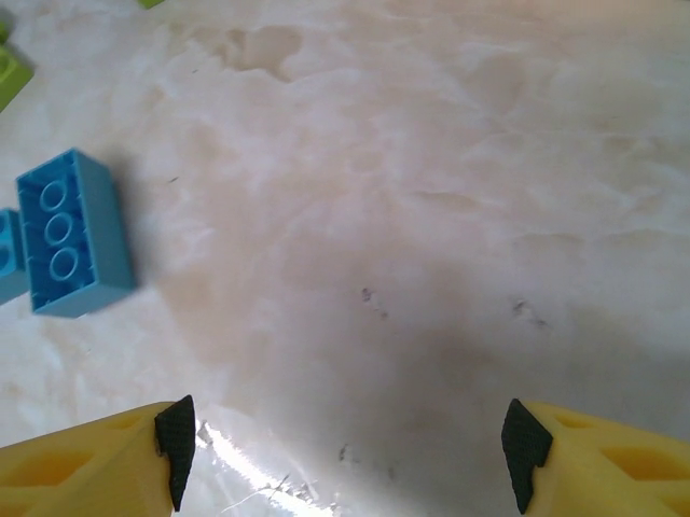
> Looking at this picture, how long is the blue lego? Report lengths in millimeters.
67
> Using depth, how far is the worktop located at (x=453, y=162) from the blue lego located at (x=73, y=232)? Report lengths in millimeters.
153
